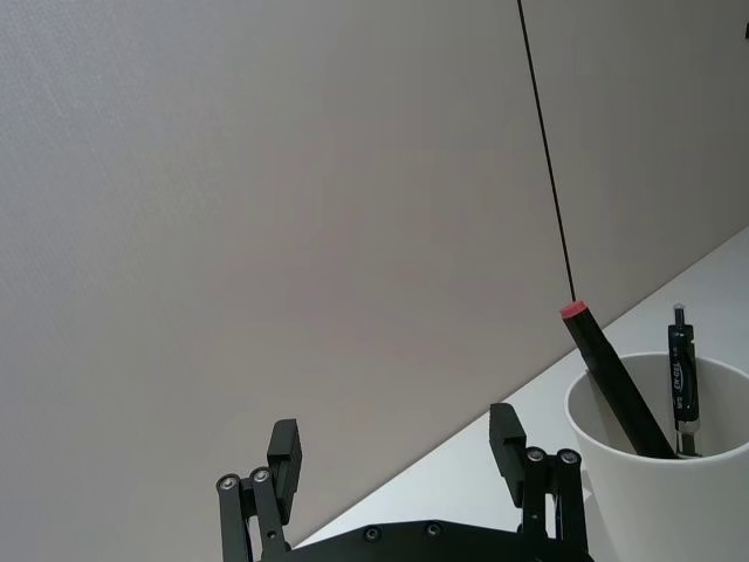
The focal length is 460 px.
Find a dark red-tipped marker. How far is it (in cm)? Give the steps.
Location: (644, 432)
Edges: (602, 392), (629, 377)
Apparent size = √((629 - 602)² + (392 - 377)²) = 31 px
Actual size ≈ 1.6 cm
Distance = focal length × actual size / apparent size = 460 × 1.6 / 31 = 23.7 cm
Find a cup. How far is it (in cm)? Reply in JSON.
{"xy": [680, 509], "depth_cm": 20.6}
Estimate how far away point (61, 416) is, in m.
0.273
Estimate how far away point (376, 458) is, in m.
0.390
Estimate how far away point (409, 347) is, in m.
0.393
